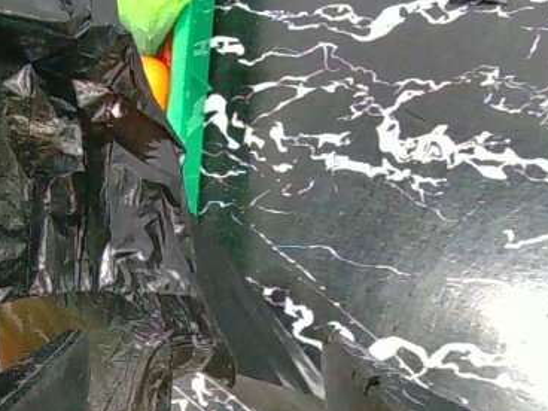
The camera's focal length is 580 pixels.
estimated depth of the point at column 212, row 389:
40 cm
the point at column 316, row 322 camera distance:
39 cm
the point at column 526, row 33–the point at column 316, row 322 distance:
22 cm
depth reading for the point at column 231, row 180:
43 cm
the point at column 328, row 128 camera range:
42 cm
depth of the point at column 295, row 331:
39 cm
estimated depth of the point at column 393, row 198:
39 cm
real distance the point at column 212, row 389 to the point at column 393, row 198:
18 cm
